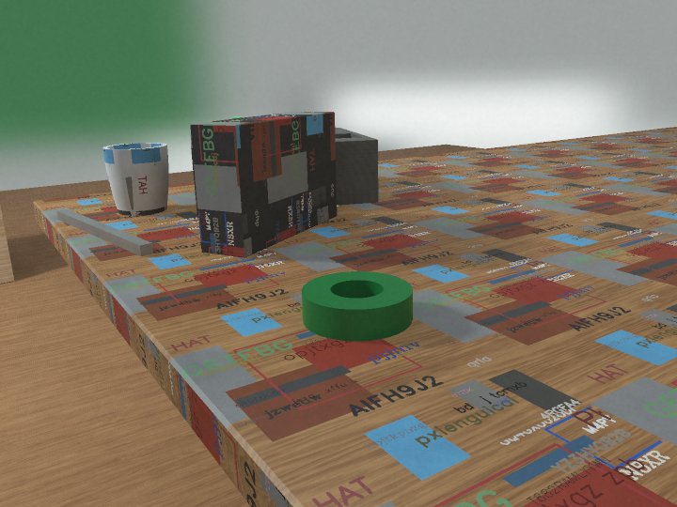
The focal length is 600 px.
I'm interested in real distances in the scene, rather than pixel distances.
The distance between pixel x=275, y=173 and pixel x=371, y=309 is 23 centimeters.
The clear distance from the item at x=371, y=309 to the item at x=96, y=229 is 19 centimeters.
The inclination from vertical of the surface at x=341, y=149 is 0°.
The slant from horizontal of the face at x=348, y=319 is 90°.
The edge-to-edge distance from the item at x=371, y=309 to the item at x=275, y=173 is 12 centimeters.
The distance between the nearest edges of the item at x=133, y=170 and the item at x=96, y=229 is 4 centimeters.
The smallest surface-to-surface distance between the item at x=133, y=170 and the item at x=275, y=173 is 14 centimeters.
